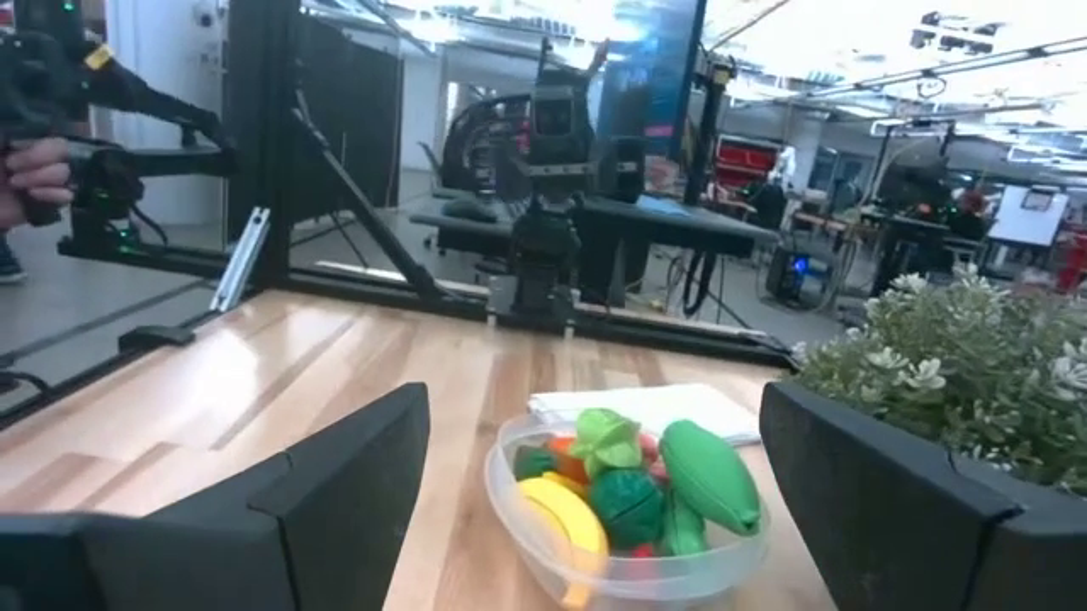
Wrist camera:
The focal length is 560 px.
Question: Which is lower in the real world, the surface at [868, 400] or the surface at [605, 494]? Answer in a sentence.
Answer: It's the surface at [605, 494].

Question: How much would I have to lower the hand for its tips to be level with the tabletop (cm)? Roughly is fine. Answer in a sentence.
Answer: I'd estimate 20cm.

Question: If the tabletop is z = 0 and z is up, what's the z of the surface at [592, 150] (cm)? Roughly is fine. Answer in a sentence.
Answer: It's 25cm up.

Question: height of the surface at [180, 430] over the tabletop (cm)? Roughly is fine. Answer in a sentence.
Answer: It's 0cm up.

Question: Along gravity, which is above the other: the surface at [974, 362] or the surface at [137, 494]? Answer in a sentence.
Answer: The surface at [974, 362] is higher.

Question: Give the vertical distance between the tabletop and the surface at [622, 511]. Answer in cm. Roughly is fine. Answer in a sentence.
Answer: It's 4cm up.

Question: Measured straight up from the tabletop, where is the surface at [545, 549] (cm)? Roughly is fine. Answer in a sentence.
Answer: It's 4cm up.

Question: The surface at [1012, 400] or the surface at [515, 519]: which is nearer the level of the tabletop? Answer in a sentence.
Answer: It's the surface at [515, 519].

